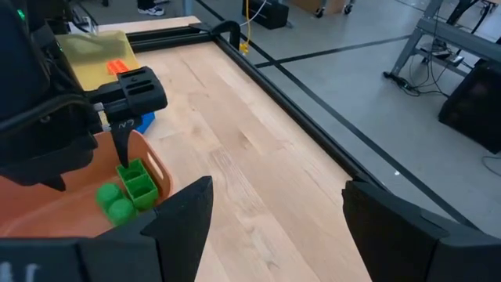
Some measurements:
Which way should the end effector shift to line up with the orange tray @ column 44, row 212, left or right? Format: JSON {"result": "left"}
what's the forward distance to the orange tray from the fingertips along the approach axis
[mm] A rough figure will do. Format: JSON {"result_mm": 168}
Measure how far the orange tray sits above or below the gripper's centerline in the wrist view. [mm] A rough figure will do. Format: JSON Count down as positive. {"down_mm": 139}
